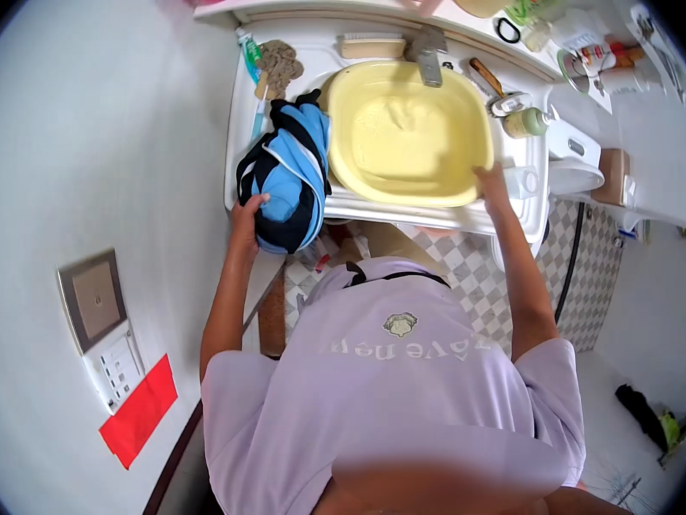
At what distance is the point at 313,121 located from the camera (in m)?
0.44

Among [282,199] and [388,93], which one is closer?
[282,199]

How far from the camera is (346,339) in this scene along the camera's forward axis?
0.27m

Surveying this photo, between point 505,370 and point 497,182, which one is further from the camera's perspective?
point 497,182

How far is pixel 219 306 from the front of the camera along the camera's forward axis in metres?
0.40

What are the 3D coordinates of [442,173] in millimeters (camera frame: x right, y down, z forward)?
(244, -206, 595)

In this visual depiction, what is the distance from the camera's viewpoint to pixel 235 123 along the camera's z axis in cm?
49.6

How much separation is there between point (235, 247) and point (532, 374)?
1.547 feet

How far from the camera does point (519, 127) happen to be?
1.567ft

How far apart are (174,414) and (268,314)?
121.7 cm

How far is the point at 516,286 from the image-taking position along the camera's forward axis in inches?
15.09

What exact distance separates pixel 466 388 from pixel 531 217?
59.6 centimetres

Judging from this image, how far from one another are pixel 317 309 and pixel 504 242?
0.34 m

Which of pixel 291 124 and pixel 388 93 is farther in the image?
pixel 388 93

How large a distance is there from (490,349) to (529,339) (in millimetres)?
184

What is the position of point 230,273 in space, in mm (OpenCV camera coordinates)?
(-188, 26, 415)

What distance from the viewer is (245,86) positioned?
0.48 metres

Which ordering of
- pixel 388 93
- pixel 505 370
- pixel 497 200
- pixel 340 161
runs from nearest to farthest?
pixel 505 370
pixel 497 200
pixel 340 161
pixel 388 93

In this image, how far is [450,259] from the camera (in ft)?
4.83

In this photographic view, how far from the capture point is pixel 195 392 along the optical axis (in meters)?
0.36

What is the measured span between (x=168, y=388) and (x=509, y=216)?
2.087 ft

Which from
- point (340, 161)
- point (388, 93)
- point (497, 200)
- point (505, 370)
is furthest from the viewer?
point (388, 93)

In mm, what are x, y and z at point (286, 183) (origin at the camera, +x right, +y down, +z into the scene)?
(-98, -129, 440)
